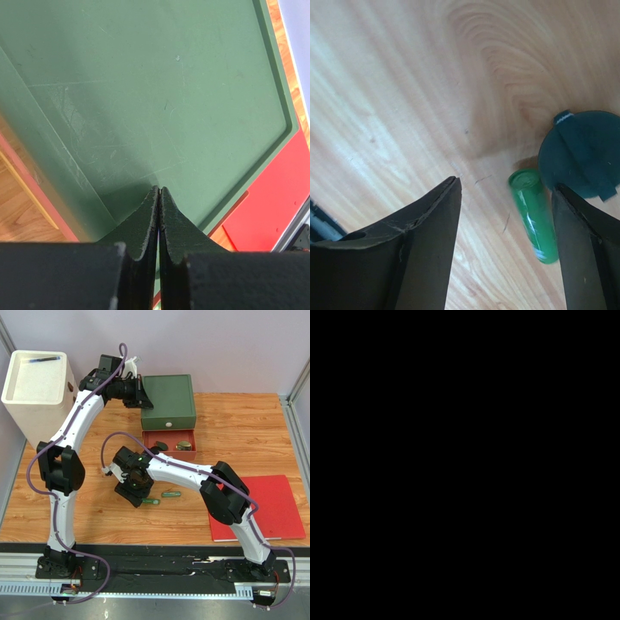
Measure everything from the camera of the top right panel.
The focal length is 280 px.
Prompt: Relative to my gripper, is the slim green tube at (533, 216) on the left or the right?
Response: right

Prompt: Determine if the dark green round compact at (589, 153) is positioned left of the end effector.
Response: nope

